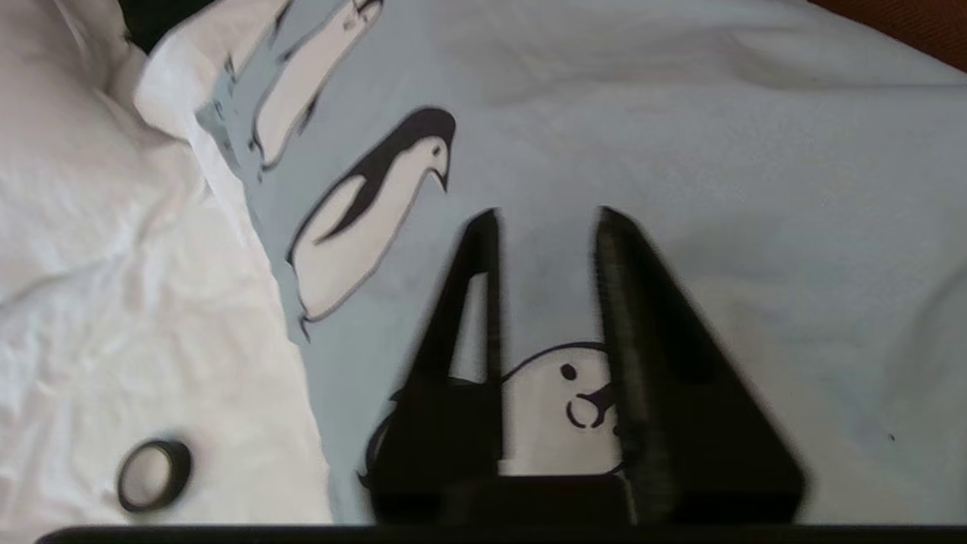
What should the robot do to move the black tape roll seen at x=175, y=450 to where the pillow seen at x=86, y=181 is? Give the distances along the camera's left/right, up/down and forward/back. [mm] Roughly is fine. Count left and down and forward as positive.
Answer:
[183, -237, 139]
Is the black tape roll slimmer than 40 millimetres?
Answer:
no
